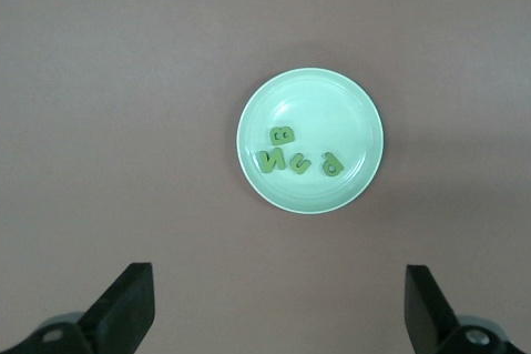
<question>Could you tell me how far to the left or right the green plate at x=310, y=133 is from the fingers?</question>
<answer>0.016 meters to the right</answer>
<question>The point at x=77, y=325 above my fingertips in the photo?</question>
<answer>no</answer>
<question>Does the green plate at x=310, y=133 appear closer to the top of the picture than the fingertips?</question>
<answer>yes</answer>
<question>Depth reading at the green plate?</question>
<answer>about 0.609 meters</answer>
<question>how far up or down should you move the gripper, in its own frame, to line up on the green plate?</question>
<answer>0.013 meters up</answer>
